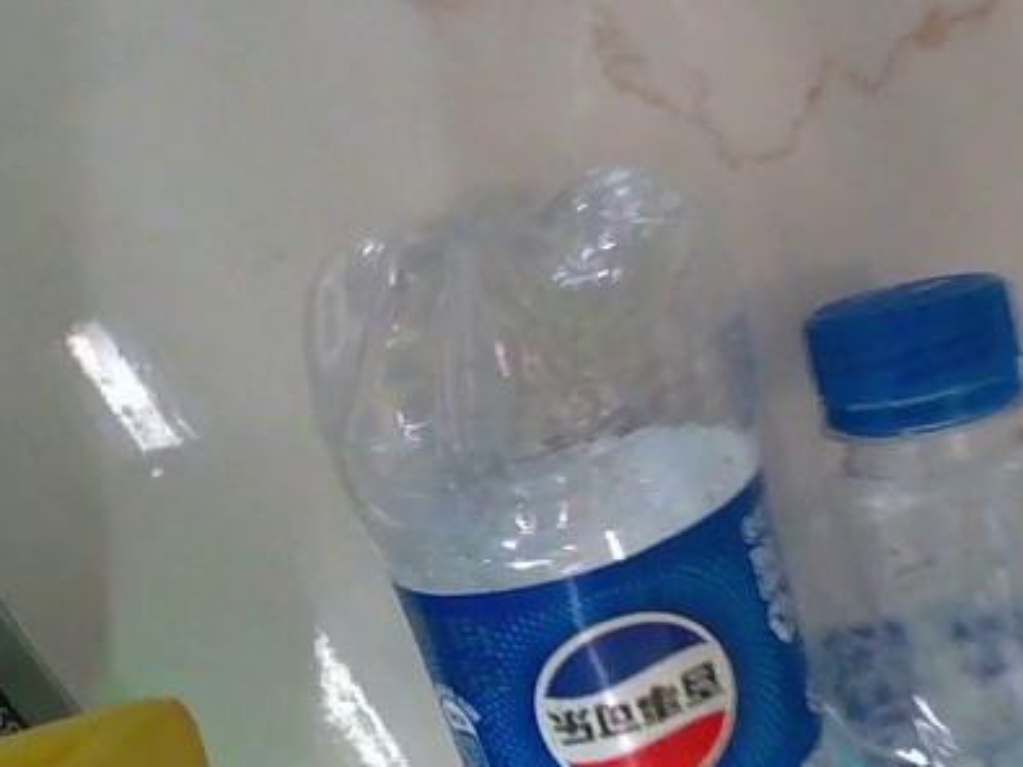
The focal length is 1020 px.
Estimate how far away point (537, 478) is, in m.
0.125
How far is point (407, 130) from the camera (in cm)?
17.4
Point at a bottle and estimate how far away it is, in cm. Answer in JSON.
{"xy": [534, 397], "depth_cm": 12.6}
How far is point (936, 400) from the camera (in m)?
0.147
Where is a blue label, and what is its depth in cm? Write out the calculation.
Pixel: (622, 703)
Edges: (457, 741), (795, 634)
Size in the image = sqrt((795 - 457)^2 + (741 - 634)^2) = 355 px
Physical size: about 4.9 cm
Depth = focal length * physical size / size in the image = 1020 * 4.9 / 355 = 14.1 cm
